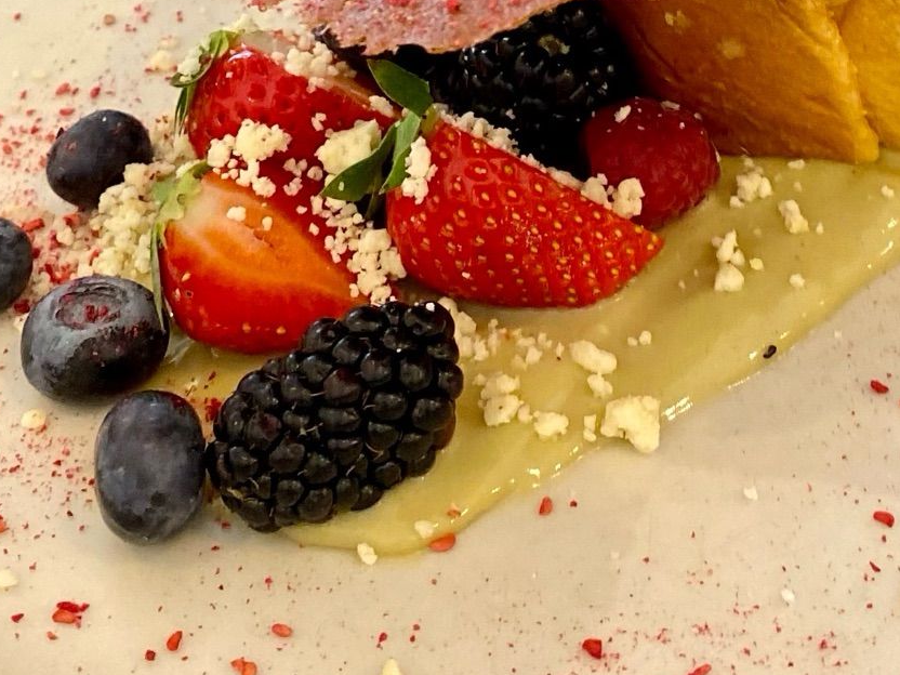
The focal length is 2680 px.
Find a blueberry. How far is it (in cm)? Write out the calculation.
Pixel: (148, 464)
Opposite edges: (144, 540), (153, 391)
Size in pixels = √((153 - 144)² + (540 - 391)²) = 149 px
Actual size ≈ 1.6 cm
Distance from the camera = focal length × actual size / size in pixels = 2680 × 1.6 / 149 = 28.8 cm
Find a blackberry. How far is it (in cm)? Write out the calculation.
Pixel: (339, 417)
Opposite edges: (220, 497), (455, 330)
Size in pixels = √((455 - 220)² + (497 - 330)²) = 288 px
Actual size ≈ 3.1 cm
Distance from the camera = focal length × actual size / size in pixels = 2680 × 3.1 / 288 = 28.8 cm
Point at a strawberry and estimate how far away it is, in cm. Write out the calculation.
Pixel: (510, 228)
Opposite edges: (391, 192), (642, 269)
Size in pixels = √((642 - 391)² + (269 - 192)²) = 263 px
Actual size ≈ 3.1 cm
Distance from the camera = focal length × actual size / size in pixels = 2680 × 3.1 / 263 = 31.6 cm
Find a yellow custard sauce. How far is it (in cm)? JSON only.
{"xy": [642, 330], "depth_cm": 32.1}
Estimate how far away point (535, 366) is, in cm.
31.5
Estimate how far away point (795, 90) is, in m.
0.34
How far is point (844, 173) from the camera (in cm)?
34.8
